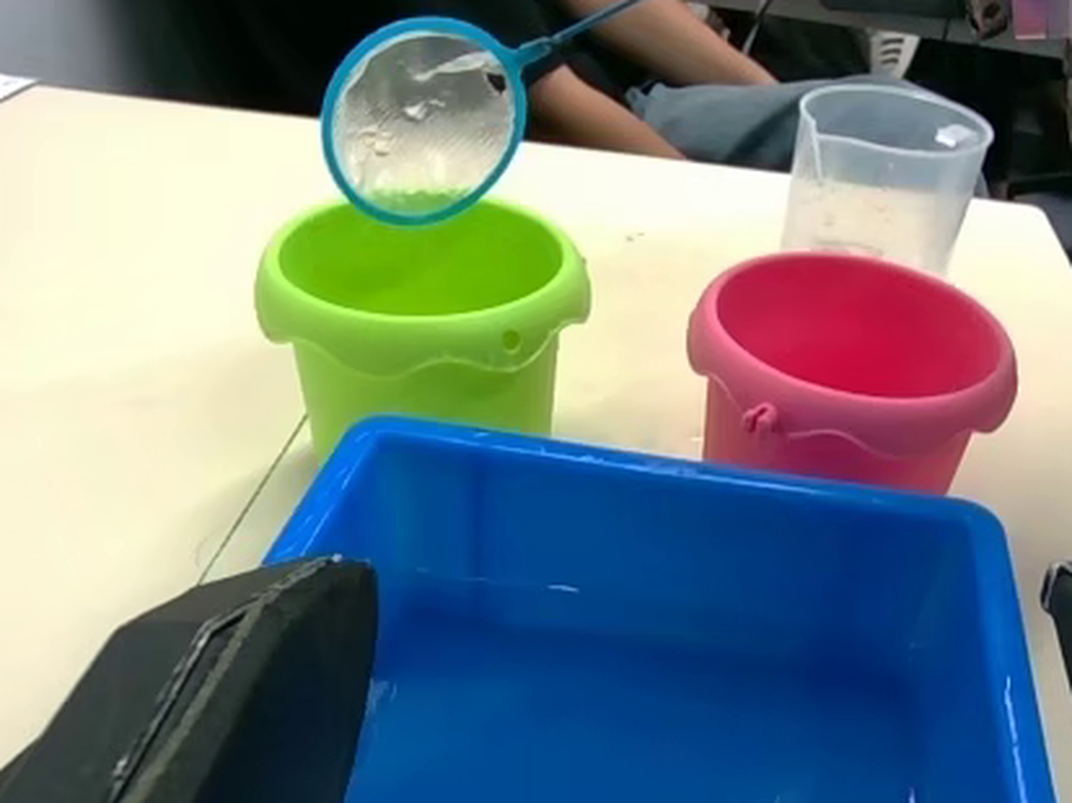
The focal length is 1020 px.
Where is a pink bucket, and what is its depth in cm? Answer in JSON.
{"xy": [850, 366], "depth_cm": 40.3}
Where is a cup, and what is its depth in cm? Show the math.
Pixel: (855, 174)
Opposite edges: (795, 159), (974, 187)
Size in pixels = √((974 - 795)² + (187 - 159)²) = 181 px
True size ≈ 7.9 cm
Distance = focal length · true size / size in pixels = 1020 · 7.9 / 181 = 44.5 cm
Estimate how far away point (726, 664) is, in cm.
31.2
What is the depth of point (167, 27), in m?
1.044
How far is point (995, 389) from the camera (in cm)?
31.8
